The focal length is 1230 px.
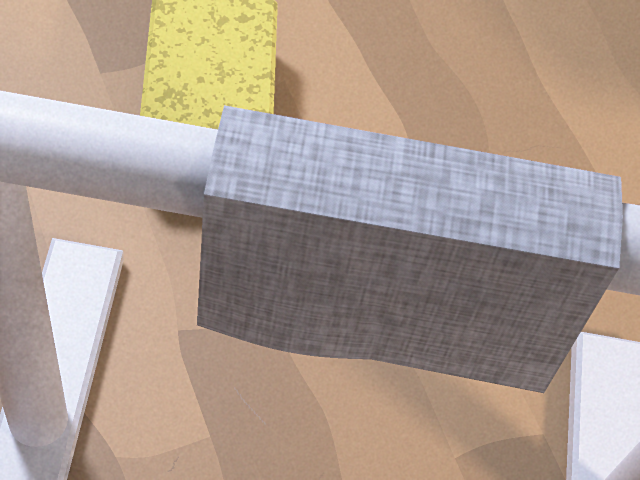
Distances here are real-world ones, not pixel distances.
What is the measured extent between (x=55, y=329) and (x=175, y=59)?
12.8cm

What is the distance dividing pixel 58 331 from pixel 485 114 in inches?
8.91

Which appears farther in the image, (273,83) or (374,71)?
(374,71)

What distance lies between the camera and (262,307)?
13.07 inches

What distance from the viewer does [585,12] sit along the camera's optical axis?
624 millimetres

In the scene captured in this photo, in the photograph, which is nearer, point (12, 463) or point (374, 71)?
point (12, 463)

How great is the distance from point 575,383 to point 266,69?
18.7 centimetres

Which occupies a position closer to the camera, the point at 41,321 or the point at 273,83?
the point at 41,321

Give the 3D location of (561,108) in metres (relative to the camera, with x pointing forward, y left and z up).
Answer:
(0.592, -0.116, 0.063)

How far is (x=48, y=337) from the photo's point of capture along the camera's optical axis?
0.40 metres

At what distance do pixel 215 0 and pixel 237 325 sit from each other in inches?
9.77

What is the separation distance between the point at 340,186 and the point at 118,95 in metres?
0.29

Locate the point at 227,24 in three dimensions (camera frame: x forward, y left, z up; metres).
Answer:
(0.547, 0.041, 0.095)

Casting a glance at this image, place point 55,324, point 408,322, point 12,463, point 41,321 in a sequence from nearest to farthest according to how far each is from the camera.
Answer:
point 408,322 < point 41,321 < point 12,463 < point 55,324

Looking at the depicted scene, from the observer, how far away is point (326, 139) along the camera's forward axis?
30.3cm

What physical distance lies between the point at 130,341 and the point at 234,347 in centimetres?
4.3

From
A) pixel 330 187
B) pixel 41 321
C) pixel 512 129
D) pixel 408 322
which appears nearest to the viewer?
pixel 330 187

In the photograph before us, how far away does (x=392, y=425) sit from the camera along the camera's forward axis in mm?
501

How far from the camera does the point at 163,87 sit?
52.6 cm

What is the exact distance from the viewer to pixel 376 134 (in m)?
0.31

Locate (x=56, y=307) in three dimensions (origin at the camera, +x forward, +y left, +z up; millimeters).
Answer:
(498, 106, -27)

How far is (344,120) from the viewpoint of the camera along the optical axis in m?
0.57

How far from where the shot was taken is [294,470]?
48.7cm
